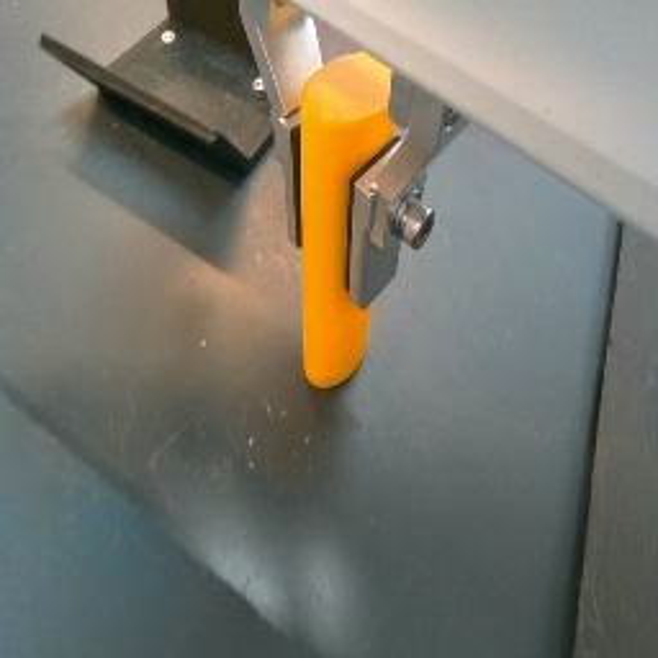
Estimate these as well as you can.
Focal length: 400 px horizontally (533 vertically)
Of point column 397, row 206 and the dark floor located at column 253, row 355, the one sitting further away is the dark floor located at column 253, row 355.
